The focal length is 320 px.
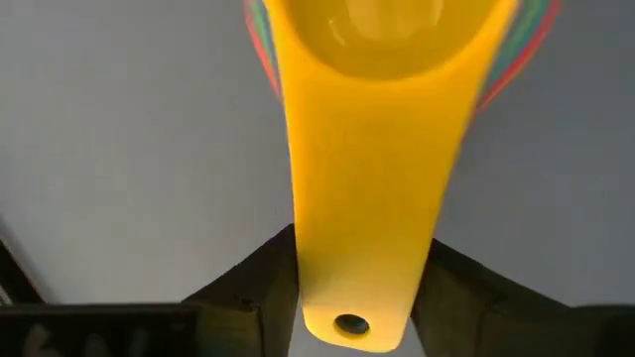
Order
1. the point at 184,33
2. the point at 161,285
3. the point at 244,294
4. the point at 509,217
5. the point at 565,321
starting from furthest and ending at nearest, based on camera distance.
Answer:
the point at 161,285
the point at 184,33
the point at 509,217
the point at 244,294
the point at 565,321

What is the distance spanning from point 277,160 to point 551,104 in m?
0.137

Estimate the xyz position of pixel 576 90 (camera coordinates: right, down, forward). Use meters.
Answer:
(0.109, -0.039, 0.135)

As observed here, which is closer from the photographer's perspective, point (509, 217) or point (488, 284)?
point (488, 284)

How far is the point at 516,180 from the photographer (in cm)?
14.7

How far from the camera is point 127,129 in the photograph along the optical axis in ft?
0.721

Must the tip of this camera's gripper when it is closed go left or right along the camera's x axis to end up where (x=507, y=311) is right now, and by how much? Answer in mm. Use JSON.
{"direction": "right", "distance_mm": 21}

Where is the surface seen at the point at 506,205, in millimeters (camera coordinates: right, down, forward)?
(87, 11, 150)

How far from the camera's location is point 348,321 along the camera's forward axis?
0.319 feet

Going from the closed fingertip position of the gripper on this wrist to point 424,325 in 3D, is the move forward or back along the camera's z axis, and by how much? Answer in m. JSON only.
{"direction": "back", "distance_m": 0.026}

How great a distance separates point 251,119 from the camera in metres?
0.191

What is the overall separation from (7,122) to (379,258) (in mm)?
324

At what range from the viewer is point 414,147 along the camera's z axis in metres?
0.060

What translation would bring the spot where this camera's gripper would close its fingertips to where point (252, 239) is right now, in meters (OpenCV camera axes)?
(-0.052, 0.017, 0.090)

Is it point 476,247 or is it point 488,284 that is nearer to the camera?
point 488,284

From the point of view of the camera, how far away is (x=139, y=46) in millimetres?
207

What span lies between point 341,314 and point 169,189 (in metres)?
0.168

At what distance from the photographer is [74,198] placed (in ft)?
0.804

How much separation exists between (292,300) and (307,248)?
0.017m

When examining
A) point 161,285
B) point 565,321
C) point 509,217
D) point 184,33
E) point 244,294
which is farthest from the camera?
point 161,285

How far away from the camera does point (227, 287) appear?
2.52 inches

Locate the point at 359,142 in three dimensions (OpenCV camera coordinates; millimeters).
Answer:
(7, -7, 61)

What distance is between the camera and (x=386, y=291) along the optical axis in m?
0.083

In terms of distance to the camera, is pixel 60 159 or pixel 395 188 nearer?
pixel 395 188

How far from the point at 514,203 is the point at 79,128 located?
284 millimetres

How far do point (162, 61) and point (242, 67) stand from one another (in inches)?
2.30

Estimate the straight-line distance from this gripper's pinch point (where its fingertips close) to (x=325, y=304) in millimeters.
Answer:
26
